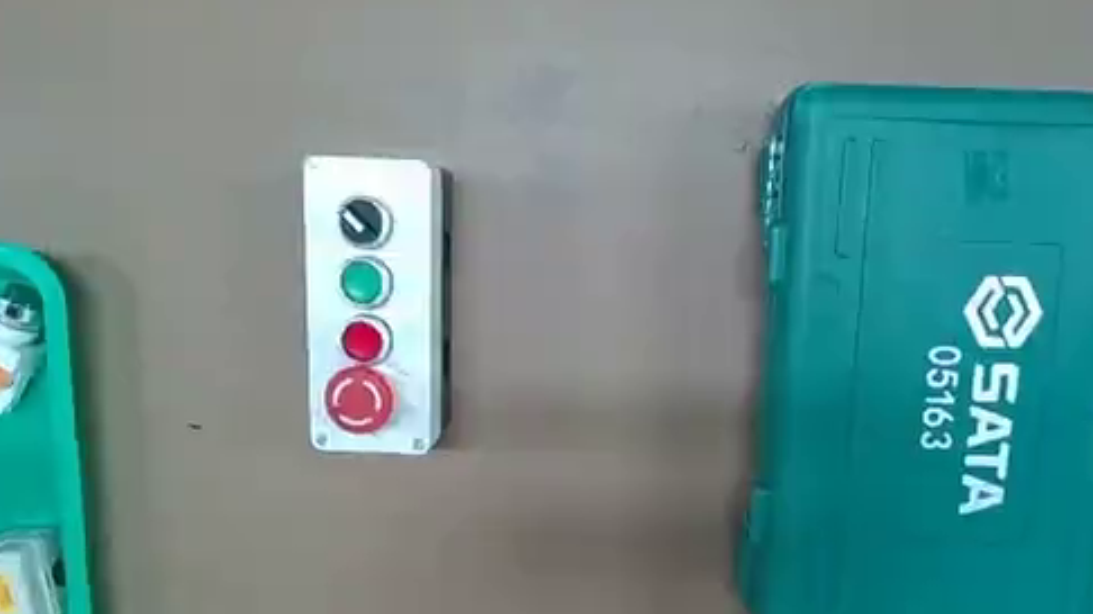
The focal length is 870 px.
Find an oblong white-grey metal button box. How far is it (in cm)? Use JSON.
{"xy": [327, 295], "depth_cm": 49.5}
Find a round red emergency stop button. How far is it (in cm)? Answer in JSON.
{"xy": [363, 399], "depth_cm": 49.1}
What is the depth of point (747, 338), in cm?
56.8
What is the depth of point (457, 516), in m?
0.594
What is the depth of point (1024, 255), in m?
0.493
